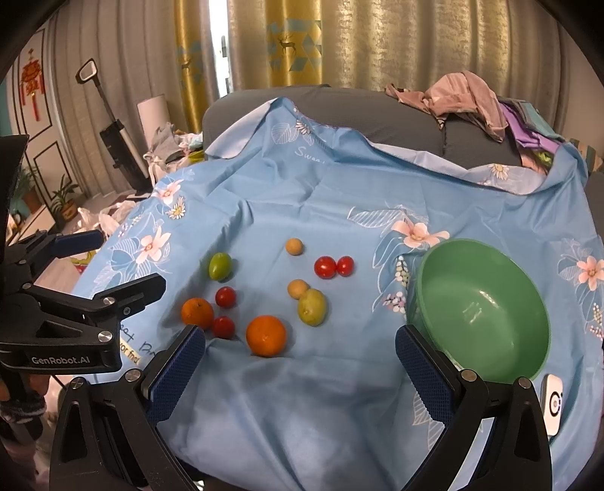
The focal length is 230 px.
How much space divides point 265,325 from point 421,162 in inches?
22.25

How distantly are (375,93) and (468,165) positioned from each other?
0.347m

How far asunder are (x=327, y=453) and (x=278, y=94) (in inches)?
31.47

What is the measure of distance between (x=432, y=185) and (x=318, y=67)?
794 millimetres

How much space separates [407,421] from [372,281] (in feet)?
0.635

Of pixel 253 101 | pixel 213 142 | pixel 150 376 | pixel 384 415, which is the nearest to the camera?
pixel 150 376

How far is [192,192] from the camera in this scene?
18.72 inches

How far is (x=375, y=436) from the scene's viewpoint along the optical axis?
16.4cm

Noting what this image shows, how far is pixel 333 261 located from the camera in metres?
0.316

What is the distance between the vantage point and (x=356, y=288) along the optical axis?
310 millimetres

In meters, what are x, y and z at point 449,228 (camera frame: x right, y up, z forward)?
(0.280, 0.057, 0.370)

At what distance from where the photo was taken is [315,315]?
25.6 cm

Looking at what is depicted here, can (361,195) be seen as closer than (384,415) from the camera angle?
No

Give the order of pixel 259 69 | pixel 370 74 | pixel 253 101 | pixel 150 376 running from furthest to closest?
1. pixel 259 69
2. pixel 370 74
3. pixel 253 101
4. pixel 150 376

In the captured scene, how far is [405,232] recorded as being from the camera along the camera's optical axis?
0.344m

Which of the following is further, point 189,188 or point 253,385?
point 189,188

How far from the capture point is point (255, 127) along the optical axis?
1.975 ft

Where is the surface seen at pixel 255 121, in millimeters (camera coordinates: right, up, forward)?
(-133, 402, 587)

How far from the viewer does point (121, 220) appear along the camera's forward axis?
60.1cm

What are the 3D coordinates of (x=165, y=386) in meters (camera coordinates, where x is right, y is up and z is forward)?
(-0.050, -0.047, 0.065)

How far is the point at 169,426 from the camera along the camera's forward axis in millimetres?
173

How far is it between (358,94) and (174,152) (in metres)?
0.625

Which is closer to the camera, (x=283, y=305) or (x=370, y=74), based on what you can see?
(x=283, y=305)
